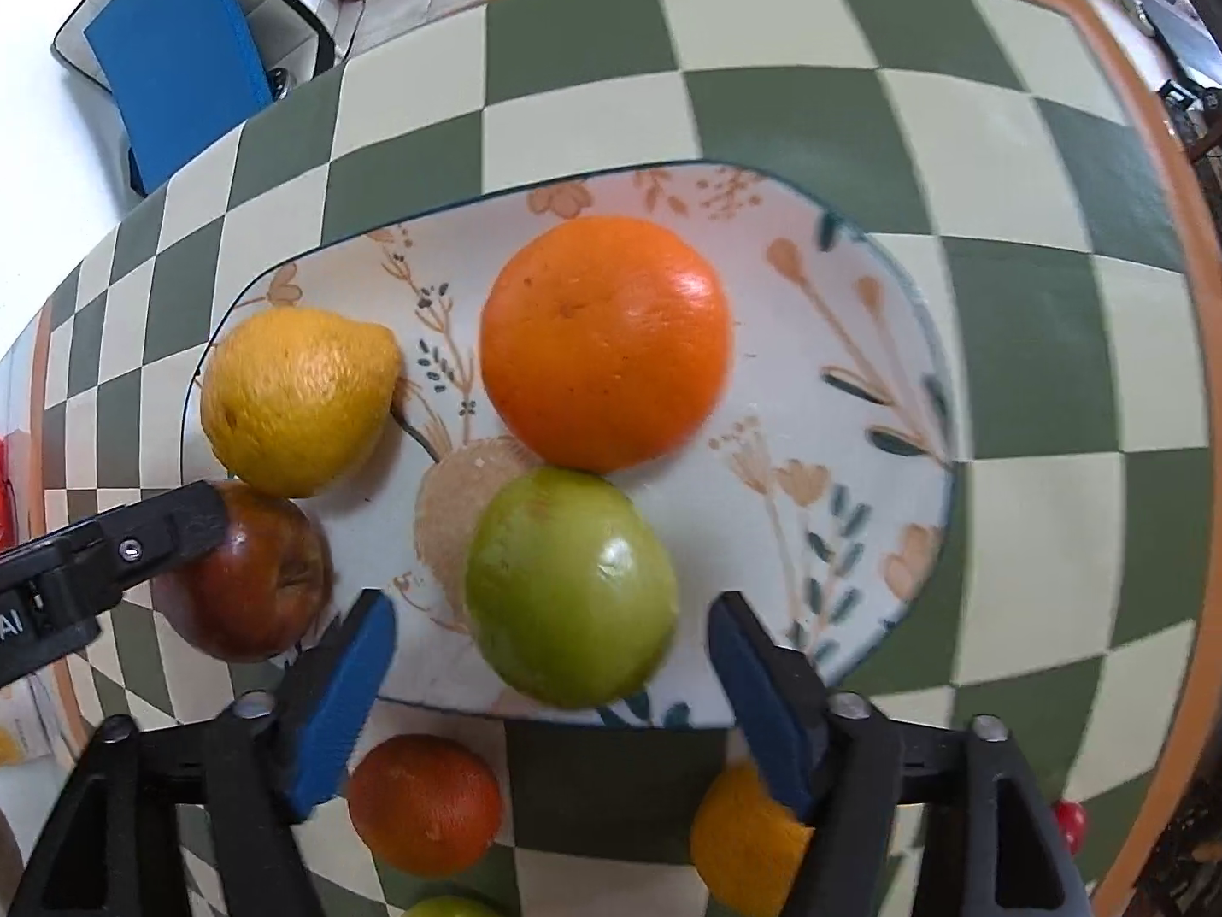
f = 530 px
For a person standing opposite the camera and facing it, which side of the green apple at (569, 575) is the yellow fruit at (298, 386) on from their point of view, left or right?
right
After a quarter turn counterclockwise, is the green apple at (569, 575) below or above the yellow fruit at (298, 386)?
above
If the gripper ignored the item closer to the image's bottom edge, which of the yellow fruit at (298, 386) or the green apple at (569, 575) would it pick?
the yellow fruit
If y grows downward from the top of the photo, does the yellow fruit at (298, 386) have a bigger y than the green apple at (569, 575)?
no
